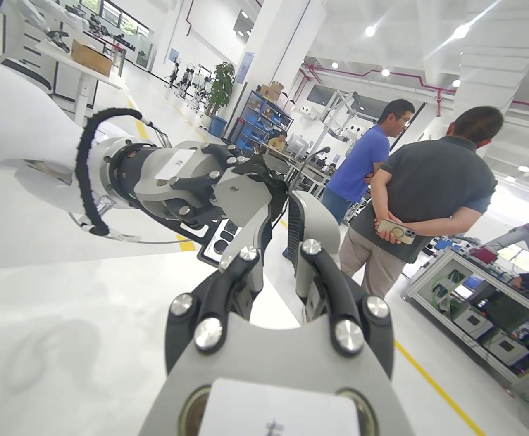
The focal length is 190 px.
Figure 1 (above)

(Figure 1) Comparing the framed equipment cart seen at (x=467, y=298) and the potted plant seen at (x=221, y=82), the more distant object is the potted plant.
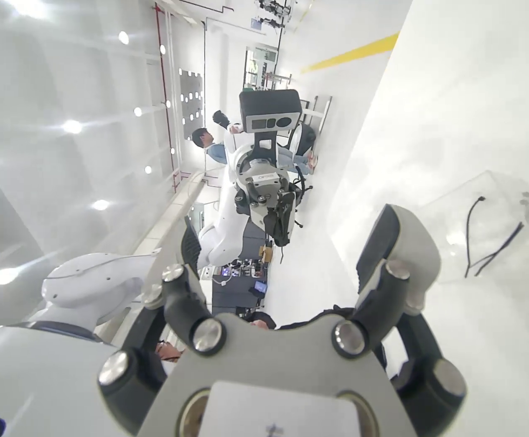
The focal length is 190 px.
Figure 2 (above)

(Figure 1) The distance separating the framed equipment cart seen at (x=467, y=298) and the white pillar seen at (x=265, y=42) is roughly 628 centimetres.
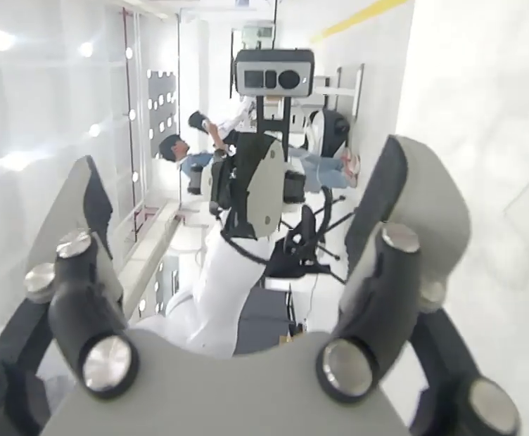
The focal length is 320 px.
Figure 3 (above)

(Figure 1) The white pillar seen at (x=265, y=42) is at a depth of 445 centimetres.
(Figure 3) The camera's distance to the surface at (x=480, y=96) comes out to 33 centimetres.
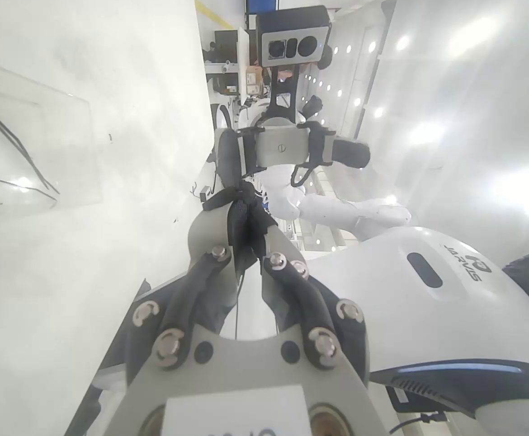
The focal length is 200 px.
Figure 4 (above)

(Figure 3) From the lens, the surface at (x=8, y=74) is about 384 centimetres away.
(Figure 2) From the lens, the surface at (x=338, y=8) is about 238 centimetres away.
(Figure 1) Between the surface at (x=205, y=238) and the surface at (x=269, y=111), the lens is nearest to the surface at (x=205, y=238).
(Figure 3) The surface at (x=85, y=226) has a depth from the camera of 9 centimetres.
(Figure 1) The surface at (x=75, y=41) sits 169 centimetres from the camera.
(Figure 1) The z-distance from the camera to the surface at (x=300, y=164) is 433 centimetres.
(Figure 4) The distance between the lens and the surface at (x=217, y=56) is 230 centimetres.
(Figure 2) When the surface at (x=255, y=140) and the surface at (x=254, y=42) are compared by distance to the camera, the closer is the surface at (x=255, y=140).
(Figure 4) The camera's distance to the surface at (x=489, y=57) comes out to 291 centimetres.
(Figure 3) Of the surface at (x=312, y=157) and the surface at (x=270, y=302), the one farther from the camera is the surface at (x=270, y=302).
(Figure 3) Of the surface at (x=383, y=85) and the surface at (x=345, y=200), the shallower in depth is the surface at (x=383, y=85).
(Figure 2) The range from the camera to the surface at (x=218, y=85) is 614 centimetres.
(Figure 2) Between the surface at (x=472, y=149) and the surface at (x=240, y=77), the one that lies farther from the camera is the surface at (x=240, y=77).
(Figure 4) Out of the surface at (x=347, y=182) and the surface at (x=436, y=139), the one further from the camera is the surface at (x=347, y=182).
